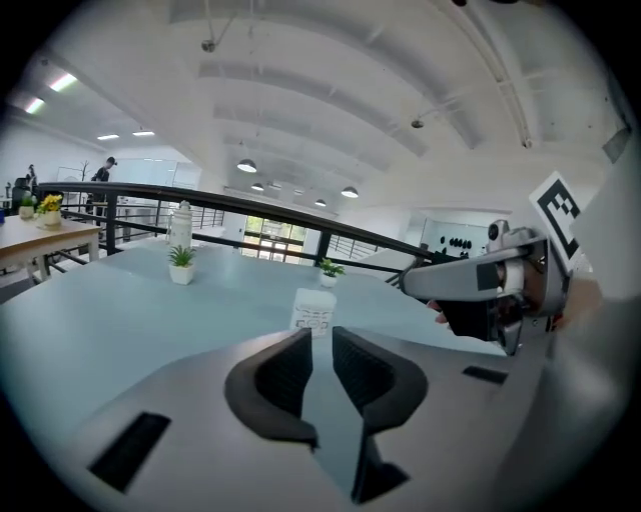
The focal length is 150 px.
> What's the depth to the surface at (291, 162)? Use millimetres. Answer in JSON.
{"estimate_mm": 4779}
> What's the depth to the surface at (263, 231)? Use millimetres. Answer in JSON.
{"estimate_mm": 6204}
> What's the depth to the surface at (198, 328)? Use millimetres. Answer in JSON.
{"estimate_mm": 194}
